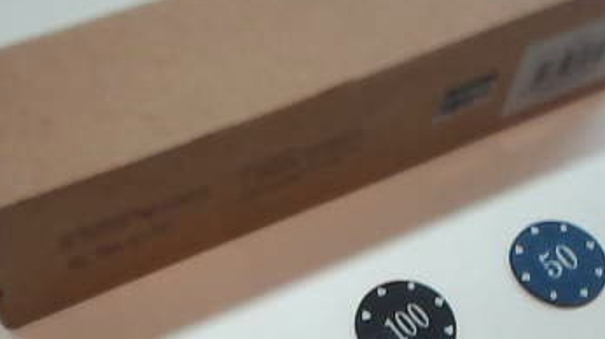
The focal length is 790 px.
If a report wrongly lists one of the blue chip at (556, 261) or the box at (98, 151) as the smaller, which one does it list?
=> The box.
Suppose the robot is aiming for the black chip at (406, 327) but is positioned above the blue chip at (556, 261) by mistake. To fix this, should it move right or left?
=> Left.
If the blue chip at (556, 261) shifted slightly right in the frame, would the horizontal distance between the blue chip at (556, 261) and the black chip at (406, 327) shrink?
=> No.
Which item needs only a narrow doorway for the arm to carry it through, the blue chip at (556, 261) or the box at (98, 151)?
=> The blue chip.
